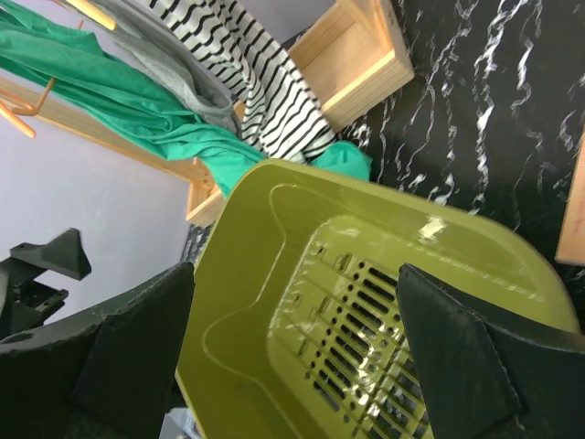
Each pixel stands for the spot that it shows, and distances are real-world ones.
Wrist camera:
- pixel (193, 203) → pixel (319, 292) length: 47.3 cm
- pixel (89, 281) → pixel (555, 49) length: 91.5 cm
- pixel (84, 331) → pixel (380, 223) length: 36.1 cm
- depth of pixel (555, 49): 38.1 cm
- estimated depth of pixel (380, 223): 40.9 cm
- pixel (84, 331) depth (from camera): 7.8 cm
